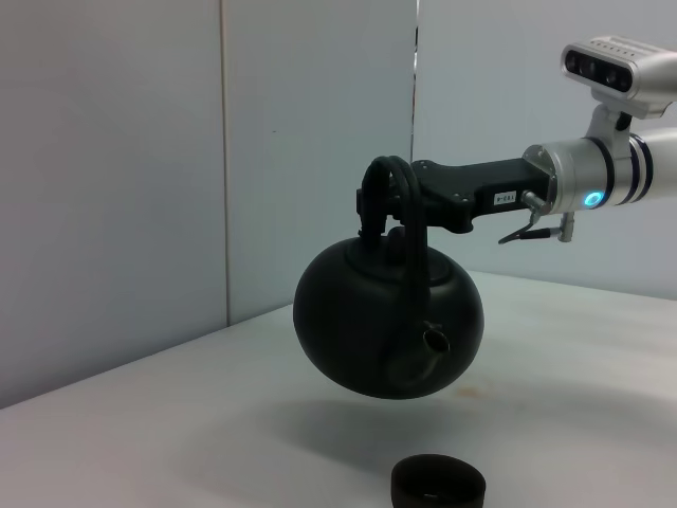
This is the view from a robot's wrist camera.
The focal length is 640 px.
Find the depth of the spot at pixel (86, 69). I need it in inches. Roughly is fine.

21 inches

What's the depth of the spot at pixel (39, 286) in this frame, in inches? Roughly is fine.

21 inches

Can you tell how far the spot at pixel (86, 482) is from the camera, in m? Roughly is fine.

0.41 metres

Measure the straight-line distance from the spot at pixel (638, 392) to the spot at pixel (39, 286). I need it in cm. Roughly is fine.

50 centimetres

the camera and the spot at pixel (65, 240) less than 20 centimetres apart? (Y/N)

N

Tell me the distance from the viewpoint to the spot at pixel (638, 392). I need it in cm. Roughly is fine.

54 centimetres

